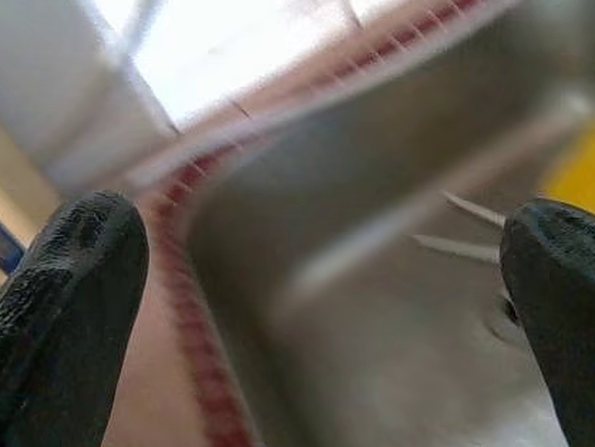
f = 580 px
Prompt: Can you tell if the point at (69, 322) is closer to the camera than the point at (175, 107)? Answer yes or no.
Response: yes

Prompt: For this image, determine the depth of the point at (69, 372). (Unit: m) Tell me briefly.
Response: Close to 0.069 metres.

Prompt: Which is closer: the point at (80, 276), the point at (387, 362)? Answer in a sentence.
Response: The point at (80, 276) is nearer the lens.

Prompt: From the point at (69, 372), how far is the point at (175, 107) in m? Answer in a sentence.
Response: I get 0.455 metres.

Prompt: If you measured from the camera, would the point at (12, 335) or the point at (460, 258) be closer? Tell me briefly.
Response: Closer: the point at (12, 335)

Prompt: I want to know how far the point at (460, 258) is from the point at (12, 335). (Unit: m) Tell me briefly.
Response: About 0.441 metres.

